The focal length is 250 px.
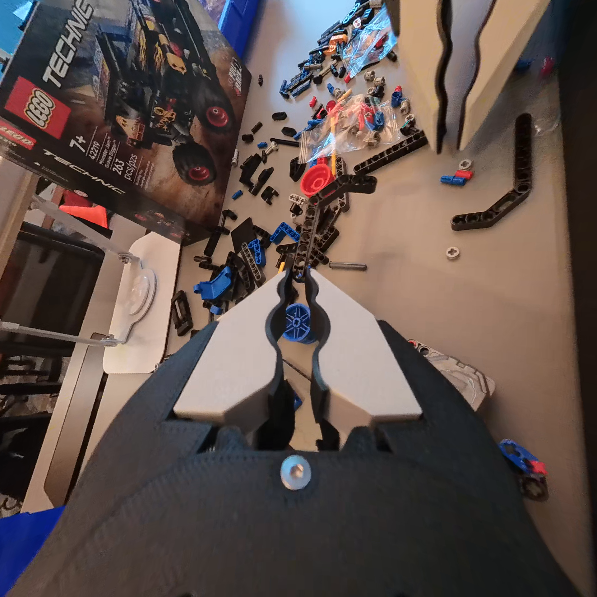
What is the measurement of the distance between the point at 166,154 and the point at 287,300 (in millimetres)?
250

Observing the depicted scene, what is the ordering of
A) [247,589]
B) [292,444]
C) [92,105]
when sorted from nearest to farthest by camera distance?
[247,589], [292,444], [92,105]

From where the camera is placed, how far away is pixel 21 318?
1.014 metres

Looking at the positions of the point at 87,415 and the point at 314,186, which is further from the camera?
the point at 87,415

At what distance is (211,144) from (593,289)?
368mm

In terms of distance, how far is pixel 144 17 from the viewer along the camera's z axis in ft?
0.813

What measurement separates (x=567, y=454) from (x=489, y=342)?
0.057 m

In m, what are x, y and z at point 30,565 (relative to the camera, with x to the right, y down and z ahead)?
(-0.045, 0.044, 0.042)

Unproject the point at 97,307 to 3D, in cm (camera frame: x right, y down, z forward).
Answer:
(-37.9, 1.6, 47.3)

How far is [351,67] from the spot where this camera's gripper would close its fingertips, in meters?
0.229

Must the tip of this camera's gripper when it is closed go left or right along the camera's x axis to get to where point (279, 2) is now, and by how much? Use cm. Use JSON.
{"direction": "left", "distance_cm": 2.8}

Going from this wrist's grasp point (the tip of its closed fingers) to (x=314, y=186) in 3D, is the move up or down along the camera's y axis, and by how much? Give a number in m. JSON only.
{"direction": "up", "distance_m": 0.088}

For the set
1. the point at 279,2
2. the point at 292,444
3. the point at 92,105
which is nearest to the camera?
the point at 292,444

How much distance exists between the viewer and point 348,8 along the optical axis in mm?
289

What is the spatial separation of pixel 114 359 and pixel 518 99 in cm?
52.1

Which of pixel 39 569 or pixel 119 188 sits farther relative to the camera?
pixel 119 188

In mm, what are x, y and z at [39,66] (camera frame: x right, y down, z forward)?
(-195, -175, 189)

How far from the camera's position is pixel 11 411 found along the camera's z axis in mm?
2392

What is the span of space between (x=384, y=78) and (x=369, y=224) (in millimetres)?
146

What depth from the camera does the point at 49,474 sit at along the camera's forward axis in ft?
1.329

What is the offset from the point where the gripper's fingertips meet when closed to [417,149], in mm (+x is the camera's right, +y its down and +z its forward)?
(94, -103, 47)

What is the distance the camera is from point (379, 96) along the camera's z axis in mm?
228

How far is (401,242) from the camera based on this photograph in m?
0.186

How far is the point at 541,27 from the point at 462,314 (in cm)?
20.5

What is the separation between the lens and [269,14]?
390 millimetres

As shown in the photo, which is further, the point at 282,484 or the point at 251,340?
the point at 251,340

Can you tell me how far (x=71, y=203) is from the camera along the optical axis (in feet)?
9.419
